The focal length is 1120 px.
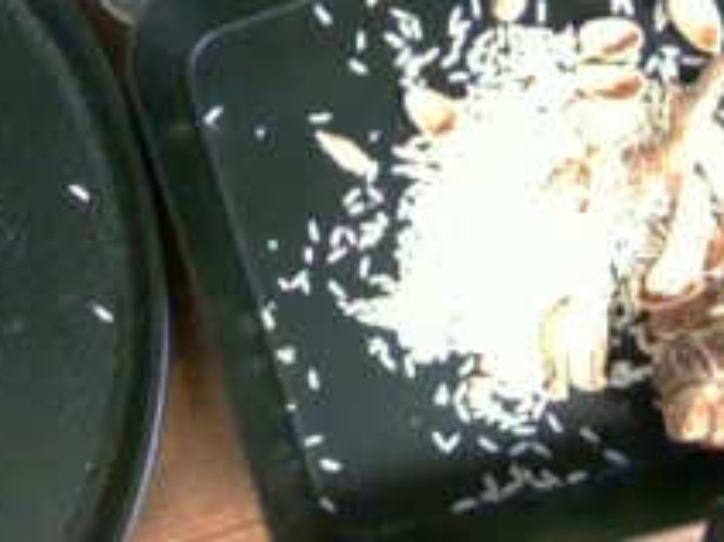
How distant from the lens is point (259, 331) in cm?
35.8

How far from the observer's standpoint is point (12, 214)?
36.3cm

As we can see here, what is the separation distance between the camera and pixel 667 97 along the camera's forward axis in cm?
34.7

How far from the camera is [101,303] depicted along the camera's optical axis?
1.188 feet

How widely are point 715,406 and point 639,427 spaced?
3.3cm

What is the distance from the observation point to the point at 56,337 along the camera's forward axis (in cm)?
36.4

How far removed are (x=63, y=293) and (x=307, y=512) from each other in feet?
0.342

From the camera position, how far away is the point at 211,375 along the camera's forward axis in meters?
0.365

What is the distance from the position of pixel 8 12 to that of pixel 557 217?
7.49 inches

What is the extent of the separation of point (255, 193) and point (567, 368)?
0.108 metres

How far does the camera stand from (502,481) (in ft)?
1.170

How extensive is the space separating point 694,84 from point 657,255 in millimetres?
51

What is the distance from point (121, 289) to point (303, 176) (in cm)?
7.0

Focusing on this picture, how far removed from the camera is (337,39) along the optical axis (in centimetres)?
35.6

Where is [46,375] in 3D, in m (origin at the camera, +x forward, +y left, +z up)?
(0.365, 0.105, -0.035)

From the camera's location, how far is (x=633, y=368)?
351 millimetres

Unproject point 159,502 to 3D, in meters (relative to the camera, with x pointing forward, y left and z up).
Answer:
(0.367, 0.067, -0.075)

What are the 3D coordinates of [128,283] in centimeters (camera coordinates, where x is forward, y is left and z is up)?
(36.0, 7.6, -0.4)
